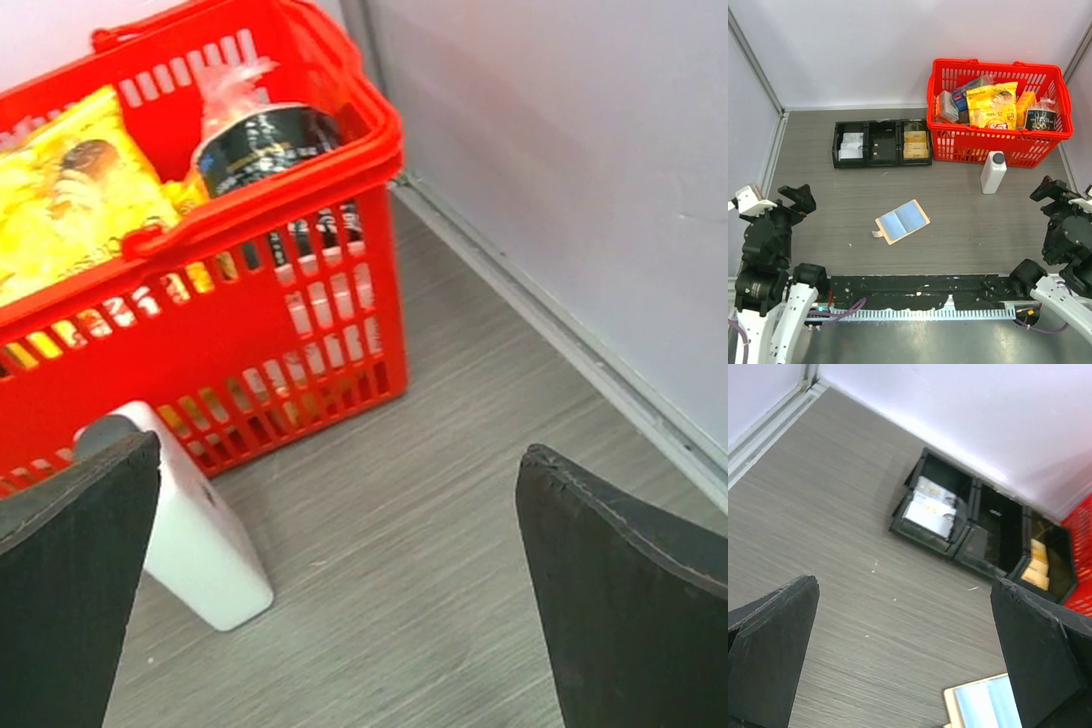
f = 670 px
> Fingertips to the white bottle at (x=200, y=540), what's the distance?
242 mm.
